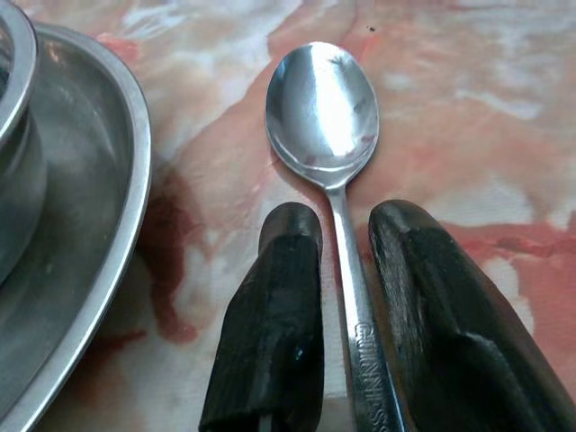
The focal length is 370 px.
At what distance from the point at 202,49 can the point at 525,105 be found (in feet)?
0.45

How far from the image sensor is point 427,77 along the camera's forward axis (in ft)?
0.48

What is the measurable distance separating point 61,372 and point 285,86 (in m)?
0.10

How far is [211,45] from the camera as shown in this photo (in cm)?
17.0

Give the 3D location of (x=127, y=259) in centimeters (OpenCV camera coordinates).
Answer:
(-3.4, 1.0, 7.9)

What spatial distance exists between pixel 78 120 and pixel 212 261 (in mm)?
73

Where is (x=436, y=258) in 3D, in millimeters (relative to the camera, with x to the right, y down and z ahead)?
(28, 9, 66)

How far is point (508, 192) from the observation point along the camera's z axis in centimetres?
11.6

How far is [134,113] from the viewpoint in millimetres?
101

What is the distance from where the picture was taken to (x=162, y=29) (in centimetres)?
18.1

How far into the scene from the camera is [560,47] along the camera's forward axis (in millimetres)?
142

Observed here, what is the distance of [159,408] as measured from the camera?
0.288 feet

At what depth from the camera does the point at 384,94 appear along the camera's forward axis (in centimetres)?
14.8

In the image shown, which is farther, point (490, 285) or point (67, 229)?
point (67, 229)

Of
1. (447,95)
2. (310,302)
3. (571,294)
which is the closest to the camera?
(310,302)

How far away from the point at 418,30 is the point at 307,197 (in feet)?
0.33

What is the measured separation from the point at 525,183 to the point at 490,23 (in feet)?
0.27

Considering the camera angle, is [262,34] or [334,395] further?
[262,34]

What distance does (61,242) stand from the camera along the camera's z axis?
0.375ft

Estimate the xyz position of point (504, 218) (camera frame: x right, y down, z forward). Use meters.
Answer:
(0.068, 0.002, 0.112)

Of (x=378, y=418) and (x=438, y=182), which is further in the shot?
(x=438, y=182)

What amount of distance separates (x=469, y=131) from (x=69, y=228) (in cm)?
14.2

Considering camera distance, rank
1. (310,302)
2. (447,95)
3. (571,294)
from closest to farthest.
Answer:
(310,302), (571,294), (447,95)
